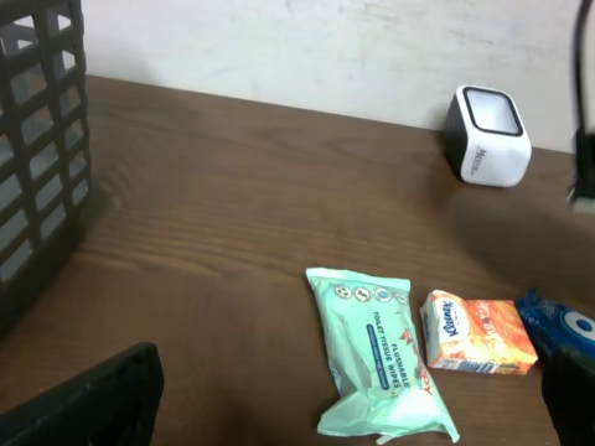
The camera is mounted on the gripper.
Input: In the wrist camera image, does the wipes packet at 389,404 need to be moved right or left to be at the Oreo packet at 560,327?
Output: right
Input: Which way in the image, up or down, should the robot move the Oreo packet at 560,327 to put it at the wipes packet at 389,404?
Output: down
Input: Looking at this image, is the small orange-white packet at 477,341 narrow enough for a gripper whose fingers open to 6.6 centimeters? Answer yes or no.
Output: yes
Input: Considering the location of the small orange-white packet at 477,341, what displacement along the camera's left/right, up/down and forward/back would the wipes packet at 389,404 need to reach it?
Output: right by 6.5 centimeters, up by 2.3 centimeters, forward by 4.7 centimeters
